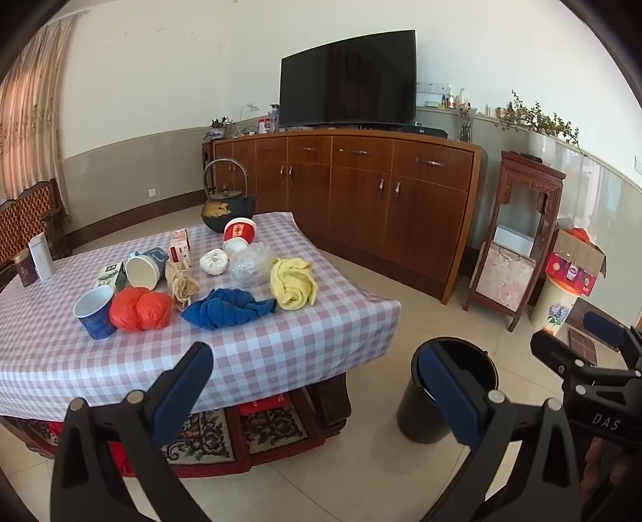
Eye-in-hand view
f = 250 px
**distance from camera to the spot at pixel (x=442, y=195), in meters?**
0.934 meters

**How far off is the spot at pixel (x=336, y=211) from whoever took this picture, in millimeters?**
1390 millimeters

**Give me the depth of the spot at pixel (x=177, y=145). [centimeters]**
221.1 centimeters

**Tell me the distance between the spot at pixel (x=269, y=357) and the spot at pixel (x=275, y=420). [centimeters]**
33.6 centimeters

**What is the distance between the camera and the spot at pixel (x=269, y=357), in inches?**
11.8 inches

